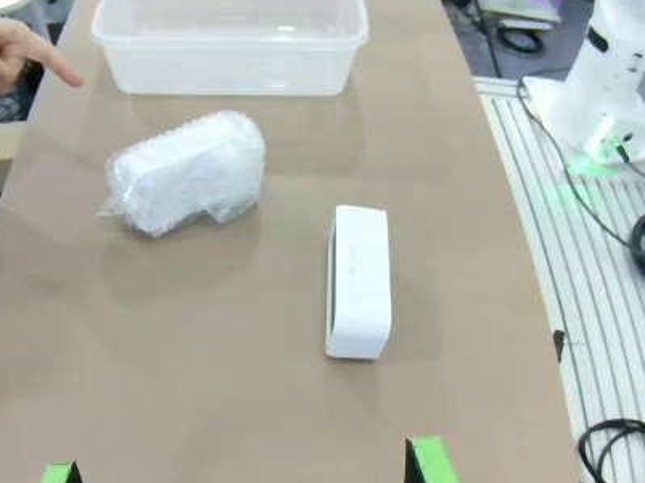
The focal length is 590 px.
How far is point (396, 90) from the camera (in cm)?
71.9
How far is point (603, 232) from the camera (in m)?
0.774
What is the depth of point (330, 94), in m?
0.702
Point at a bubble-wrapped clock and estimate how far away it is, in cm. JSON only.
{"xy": [187, 171], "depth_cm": 54.9}
